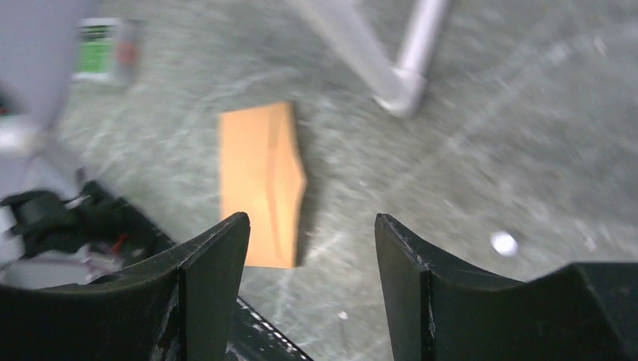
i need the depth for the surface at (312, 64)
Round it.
43 cm
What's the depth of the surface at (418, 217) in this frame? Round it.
37 cm
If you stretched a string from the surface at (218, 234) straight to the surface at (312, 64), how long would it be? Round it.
36 cm
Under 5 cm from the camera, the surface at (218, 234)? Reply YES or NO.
NO
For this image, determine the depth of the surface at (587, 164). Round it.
31 cm
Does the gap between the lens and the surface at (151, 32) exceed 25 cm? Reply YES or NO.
YES
